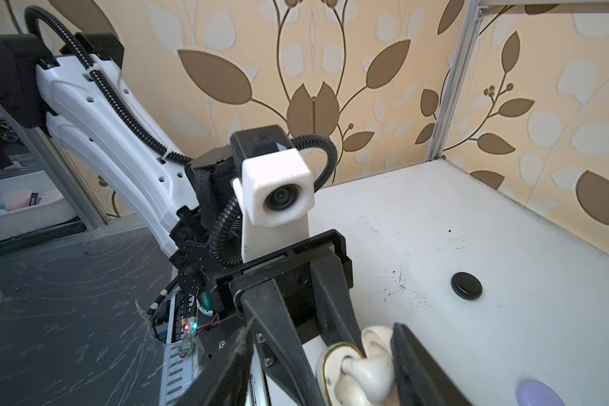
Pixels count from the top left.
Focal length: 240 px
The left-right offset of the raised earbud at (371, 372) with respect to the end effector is 21mm right.
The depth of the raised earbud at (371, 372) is 94mm.
